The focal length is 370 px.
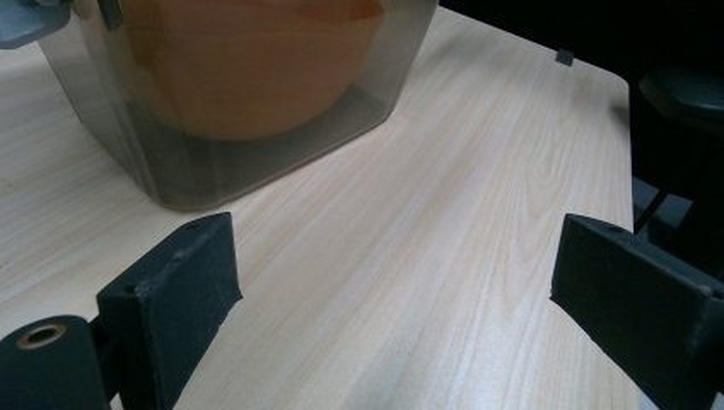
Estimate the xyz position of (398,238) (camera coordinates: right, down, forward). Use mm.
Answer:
(21, 19, 218)

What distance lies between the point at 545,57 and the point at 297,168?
0.389m

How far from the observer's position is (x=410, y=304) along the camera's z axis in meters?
0.189

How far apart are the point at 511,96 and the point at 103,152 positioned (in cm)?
35.1

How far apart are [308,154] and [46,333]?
0.190 m

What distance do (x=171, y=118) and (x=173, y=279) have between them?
107mm

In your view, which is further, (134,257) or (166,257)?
(134,257)

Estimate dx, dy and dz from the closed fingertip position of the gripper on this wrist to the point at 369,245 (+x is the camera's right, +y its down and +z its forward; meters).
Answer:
(-0.005, 0.015, 0.097)

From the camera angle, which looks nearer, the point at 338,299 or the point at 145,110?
the point at 145,110

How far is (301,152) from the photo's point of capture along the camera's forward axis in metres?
0.232

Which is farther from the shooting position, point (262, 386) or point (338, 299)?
point (338, 299)

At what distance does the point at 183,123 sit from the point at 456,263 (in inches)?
6.18

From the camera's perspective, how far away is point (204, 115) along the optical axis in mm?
159

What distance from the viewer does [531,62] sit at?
44.5 centimetres

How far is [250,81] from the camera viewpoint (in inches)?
6.50

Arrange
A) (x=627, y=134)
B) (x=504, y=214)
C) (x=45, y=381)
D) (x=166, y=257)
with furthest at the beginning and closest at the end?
(x=627, y=134)
(x=504, y=214)
(x=166, y=257)
(x=45, y=381)

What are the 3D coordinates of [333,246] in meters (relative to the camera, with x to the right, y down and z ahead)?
(-0.016, 0.023, 0.205)

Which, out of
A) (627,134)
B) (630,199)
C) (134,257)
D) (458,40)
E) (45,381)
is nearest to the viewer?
(45,381)

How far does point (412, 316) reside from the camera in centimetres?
18.5

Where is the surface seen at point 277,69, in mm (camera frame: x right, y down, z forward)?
(-39, -63, 172)

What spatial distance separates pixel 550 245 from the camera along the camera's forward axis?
0.779 ft

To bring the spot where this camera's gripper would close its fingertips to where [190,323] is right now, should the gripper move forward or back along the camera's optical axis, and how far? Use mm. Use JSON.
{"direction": "back", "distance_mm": 39}

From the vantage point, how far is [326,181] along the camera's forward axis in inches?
9.42

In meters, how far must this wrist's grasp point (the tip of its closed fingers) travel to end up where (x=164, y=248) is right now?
0.063

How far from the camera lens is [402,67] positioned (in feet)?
0.848

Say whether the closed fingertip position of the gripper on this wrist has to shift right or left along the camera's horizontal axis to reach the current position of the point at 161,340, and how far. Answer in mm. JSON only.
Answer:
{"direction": "left", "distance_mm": 45}

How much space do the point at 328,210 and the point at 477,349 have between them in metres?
0.110
